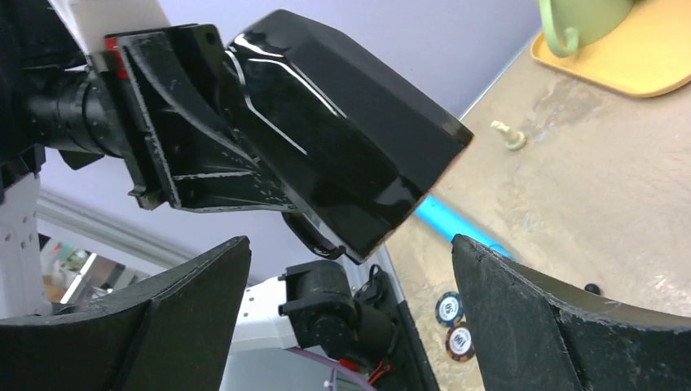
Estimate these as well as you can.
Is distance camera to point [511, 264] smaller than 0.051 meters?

No.

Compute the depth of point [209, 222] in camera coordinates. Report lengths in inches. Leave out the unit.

26.0

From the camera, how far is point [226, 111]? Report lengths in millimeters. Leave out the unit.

157

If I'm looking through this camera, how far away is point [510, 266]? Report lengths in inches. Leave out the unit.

4.1

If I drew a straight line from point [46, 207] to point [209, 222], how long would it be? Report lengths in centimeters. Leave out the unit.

25.5

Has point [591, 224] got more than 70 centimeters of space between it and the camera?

No.

